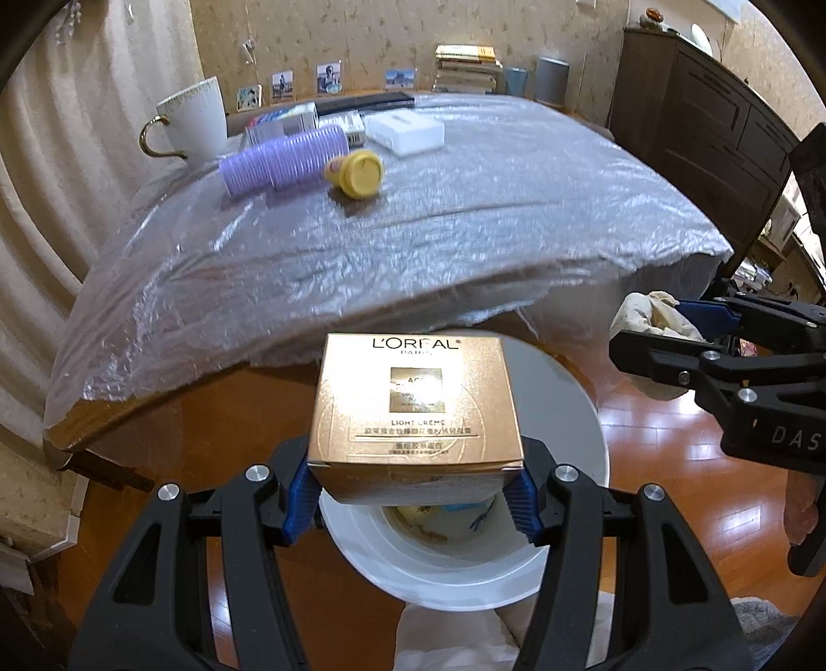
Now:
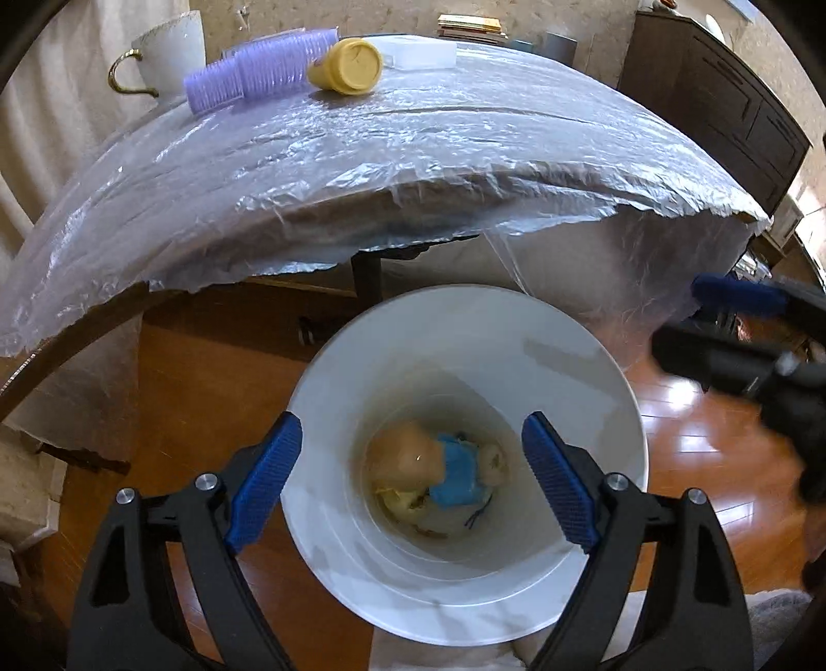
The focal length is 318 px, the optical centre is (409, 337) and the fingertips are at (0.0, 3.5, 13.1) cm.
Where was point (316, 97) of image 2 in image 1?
[334, 196]
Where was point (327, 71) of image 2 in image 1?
[341, 180]
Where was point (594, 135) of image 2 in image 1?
[549, 219]
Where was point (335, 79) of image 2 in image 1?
[348, 188]
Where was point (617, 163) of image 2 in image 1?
[560, 249]
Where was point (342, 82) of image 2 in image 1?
[353, 191]
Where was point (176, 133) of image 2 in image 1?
[220, 216]
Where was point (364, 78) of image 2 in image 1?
[370, 185]
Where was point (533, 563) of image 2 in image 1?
[518, 554]
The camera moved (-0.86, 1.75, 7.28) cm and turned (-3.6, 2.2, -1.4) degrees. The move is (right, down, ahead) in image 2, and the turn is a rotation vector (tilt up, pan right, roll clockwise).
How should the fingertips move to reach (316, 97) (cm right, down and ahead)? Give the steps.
Same point in image 1: (334, 196)
Lens distortion: too large to triangulate
Estimated depth ≈ 13.9 cm
Right of the camera ≈ -5.4 cm
Down from the camera ≈ -13.9 cm
From the fingertips = (right, down, depth) - fingertips = (-5.4, -13.9, 13.9) - (0.0, 3.5, 13.1) = (-5.4, -17.4, 0.8) cm
Between the fingers? no
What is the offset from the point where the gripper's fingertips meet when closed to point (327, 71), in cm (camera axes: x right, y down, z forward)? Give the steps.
Same point in image 1: (341, 180)
Lens distortion: too large to triangulate
Estimated depth ≈ 11.7 cm
Right of the camera ≈ -4.3 cm
Down from the camera ≈ -13.8 cm
From the fingertips = (right, down, depth) - fingertips = (-4.3, -13.8, 11.7) - (0.0, 3.5, 13.1) = (-4.3, -17.3, -1.4) cm
Between the fingers? no
